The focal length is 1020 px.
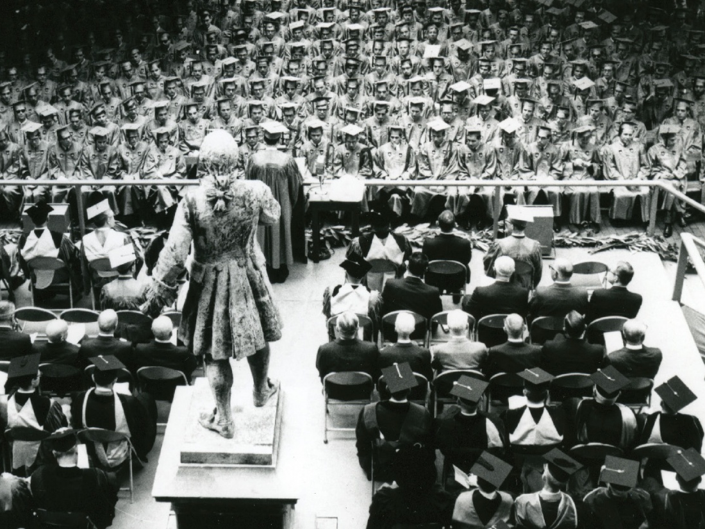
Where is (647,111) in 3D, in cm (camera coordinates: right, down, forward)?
(406, -210, 1420)

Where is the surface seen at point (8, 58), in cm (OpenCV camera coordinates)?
(-537, -321, 1580)

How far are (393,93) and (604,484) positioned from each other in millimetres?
8982

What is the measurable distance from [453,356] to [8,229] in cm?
612

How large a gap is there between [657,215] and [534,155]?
5.36ft

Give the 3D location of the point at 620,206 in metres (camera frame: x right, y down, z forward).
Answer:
(3.06, -0.67, 11.77)

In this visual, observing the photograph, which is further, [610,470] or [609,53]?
[609,53]

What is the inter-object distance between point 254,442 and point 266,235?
14.6ft

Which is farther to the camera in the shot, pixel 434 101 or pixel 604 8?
pixel 604 8

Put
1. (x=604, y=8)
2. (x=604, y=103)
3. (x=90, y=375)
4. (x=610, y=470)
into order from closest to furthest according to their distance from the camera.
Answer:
(x=610, y=470), (x=90, y=375), (x=604, y=103), (x=604, y=8)

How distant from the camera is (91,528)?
6294 mm

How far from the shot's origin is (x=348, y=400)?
745 centimetres

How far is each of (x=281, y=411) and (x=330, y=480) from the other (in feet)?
4.77

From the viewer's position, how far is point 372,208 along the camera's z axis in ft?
39.4

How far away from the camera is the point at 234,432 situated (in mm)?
5703

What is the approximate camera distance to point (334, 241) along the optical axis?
1100 centimetres

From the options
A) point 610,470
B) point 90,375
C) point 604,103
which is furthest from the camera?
point 604,103

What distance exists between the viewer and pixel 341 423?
25.9ft

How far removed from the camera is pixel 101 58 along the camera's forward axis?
613 inches

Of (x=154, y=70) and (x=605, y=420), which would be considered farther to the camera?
(x=154, y=70)

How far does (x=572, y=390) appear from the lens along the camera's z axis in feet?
24.6

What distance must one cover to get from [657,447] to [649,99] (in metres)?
8.49

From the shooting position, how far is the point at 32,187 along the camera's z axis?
12.2 m
